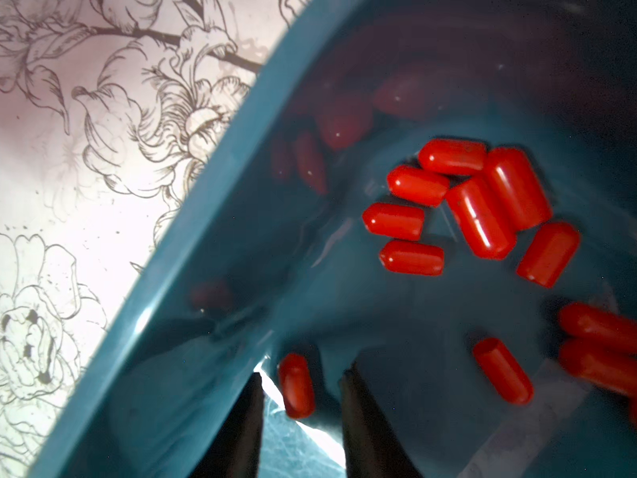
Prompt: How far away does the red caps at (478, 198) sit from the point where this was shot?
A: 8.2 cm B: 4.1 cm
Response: A

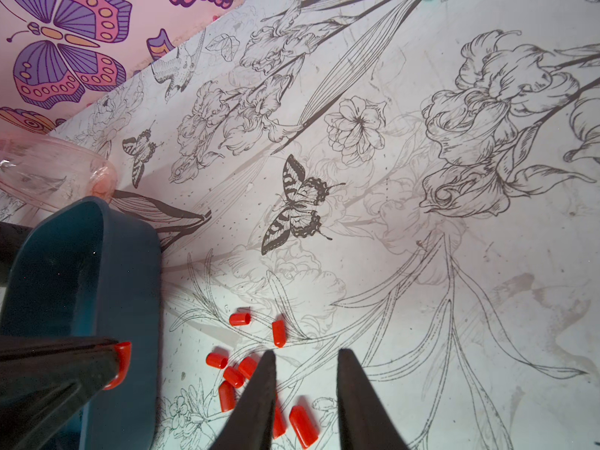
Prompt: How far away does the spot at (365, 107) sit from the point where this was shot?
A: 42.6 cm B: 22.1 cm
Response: B

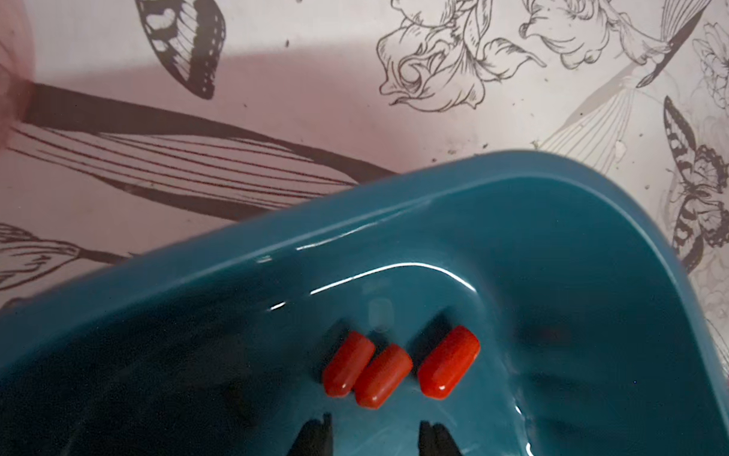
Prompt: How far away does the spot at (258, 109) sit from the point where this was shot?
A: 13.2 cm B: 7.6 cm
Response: A

